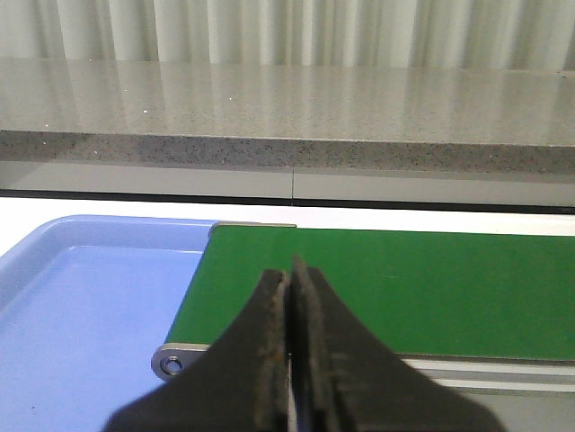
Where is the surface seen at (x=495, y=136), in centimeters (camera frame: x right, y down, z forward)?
(26.8, -7.7, 57.4)

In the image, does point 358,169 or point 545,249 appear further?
point 358,169

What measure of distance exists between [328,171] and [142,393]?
35.0cm

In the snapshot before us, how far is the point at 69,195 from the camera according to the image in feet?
2.04

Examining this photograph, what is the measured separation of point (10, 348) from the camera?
1.165 ft

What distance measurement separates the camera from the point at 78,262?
0.47 metres

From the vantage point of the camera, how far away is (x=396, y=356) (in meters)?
0.07

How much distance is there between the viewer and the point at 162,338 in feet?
1.20

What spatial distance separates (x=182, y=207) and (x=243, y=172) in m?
0.10

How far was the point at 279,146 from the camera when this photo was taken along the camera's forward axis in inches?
22.27

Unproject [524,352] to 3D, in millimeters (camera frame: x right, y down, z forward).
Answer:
(142, 94, 267)

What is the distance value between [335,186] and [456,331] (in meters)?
0.33

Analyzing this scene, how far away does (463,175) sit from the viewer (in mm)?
566

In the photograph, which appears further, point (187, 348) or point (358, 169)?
point (358, 169)

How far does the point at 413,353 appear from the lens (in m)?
0.27

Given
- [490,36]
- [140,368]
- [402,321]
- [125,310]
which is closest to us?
[402,321]

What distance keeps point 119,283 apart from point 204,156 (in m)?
0.21

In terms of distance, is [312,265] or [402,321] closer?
[402,321]

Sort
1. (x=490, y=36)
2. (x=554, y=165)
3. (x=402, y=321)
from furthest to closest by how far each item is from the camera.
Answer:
(x=490, y=36)
(x=554, y=165)
(x=402, y=321)

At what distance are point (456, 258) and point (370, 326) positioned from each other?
114 mm

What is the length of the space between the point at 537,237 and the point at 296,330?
36.2 cm

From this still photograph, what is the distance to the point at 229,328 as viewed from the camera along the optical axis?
8.3 cm

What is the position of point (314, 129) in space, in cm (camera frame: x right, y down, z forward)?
(3.6, -9.1, 59.8)
